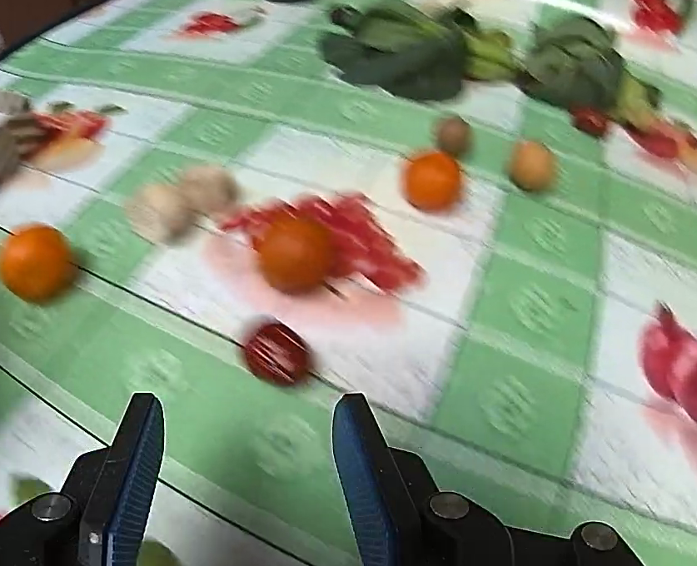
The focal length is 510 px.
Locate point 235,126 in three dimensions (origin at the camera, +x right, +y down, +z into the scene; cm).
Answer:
(-6.5, -9.4, 29.0)

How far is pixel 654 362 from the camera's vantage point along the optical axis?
0.646 ft

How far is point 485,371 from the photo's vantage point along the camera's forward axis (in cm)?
19.0

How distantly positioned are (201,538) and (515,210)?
0.675 ft

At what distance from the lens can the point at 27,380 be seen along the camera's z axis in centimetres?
17.1

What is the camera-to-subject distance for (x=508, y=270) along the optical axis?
0.224 m

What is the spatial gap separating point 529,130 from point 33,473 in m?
0.320

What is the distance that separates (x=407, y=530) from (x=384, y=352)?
0.118 metres

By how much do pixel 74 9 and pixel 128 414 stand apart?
1.745 feet

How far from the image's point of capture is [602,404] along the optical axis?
0.183m

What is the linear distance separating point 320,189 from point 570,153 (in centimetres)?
16.2

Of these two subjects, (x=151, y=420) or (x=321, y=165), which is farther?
(x=321, y=165)

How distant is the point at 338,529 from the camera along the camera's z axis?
14.9 cm

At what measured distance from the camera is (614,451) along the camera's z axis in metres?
0.171

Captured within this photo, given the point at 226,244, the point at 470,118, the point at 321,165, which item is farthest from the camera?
the point at 470,118

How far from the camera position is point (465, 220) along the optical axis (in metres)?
0.244

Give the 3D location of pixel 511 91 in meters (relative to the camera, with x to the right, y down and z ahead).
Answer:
(0.122, -0.133, 0.338)

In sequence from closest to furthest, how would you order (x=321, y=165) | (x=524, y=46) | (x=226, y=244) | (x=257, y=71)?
(x=226, y=244) → (x=321, y=165) → (x=257, y=71) → (x=524, y=46)

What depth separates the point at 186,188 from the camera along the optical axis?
0.738 ft

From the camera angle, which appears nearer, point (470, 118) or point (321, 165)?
point (321, 165)

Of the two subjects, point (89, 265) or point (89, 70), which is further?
point (89, 70)

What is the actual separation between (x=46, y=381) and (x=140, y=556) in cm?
8.2

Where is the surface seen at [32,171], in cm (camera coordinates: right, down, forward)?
(-18.6, -6.9, 26.0)
